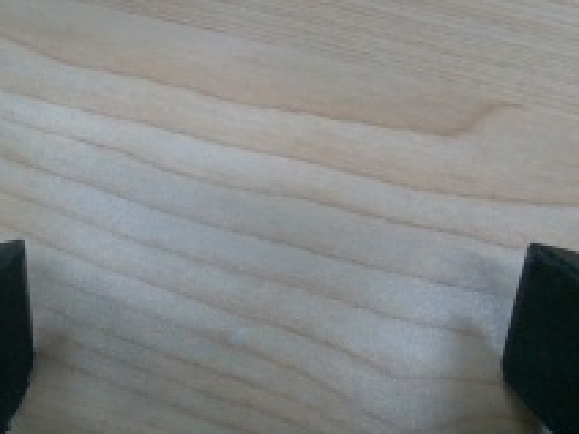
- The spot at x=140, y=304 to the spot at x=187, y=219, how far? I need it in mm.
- 19 millimetres
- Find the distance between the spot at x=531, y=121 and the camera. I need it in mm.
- 134 millimetres
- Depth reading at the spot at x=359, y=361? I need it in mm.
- 102 millimetres
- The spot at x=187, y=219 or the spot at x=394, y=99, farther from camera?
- the spot at x=394, y=99
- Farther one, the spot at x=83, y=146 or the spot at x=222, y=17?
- the spot at x=222, y=17
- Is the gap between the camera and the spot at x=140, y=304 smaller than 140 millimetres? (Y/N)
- Y
